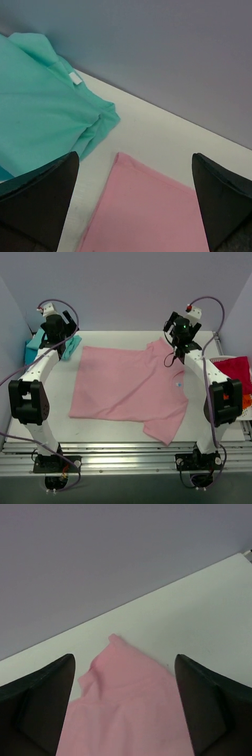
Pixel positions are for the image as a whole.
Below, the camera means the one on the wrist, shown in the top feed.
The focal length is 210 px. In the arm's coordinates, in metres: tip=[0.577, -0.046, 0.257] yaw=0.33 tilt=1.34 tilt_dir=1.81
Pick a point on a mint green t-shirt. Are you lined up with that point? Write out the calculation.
Mint green t-shirt: pixel (25, 108)
Spot straight below the gripper: (86, 198)
Gap right in the picture ≈ -0.109 m
Gap up in the picture ≈ 0.109 m
Picture right, in the arm's axes = (cos(yaw), sin(yaw)) = (cos(0.33), sin(0.33)) = (0.946, 0.324)
Picture up, in the arm's axes = (-sin(yaw), cos(yaw)) = (-0.324, 0.946)
Move = gap right × picture right + gap up × picture up = -0.109 × (0.946, 0.324) + 0.109 × (-0.324, 0.946) = (-0.138, 0.068) m
Goal = tip + move = (0.577, -0.046) + (-0.138, 0.068) = (0.439, 0.022) m
Length of the move = √((-0.138)² + 0.068²) = 0.154 m
Lined up (within 0.02 m)? 0.154 ≥ 0.02, so no
